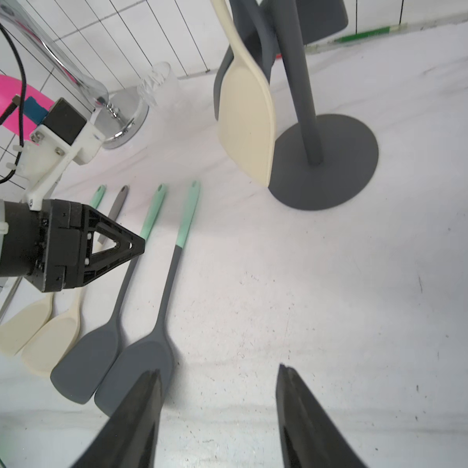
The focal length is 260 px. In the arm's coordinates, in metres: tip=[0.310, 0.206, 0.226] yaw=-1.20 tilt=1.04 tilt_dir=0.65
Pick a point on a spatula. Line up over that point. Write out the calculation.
Spatula: pixel (149, 355)
Where the gripper would land: (304, 390)
Offset right in the image: about -0.183 m
Offset up in the image: about 0.036 m
Image right, in the arm's axes = (cos(yaw), sin(yaw)) = (cos(-1.20), sin(-1.20)) = (0.362, -0.932)
Image up, in the arm's axes = (-sin(yaw), cos(yaw)) = (0.932, 0.362)
Move = offset right * image right + offset up * image up = -0.183 * (0.362, -0.932) + 0.036 * (0.932, 0.362) = (-0.033, 0.184) m
Goal = tip + move = (0.310, 0.206) + (-0.033, 0.184) = (0.277, 0.390) m
Distance to move = sqrt((-0.033)^2 + 0.184^2) = 0.187 m
Lined up already (within 0.02 m)? 0.187 >= 0.02, so no
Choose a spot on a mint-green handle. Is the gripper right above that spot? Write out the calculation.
Mint-green handle: pixel (194, 192)
Where the gripper would land: (304, 390)
Offset right in the image: about -0.132 m
Offset up in the image: about 0.259 m
Image right, in the arm's axes = (cos(yaw), sin(yaw)) = (cos(-1.20), sin(-1.20)) = (0.362, -0.932)
Image up, in the arm's axes = (-sin(yaw), cos(yaw)) = (0.932, 0.362)
Move = offset right * image right + offset up * image up = -0.132 * (0.362, -0.932) + 0.259 * (0.932, 0.362) = (0.194, 0.217) m
Goal = tip + move = (0.310, 0.206) + (0.194, 0.217) = (0.504, 0.423) m
Distance to move = sqrt(0.194^2 + 0.217^2) = 0.291 m
Lined up (within 0.02 m)? 0.291 >= 0.02, so no
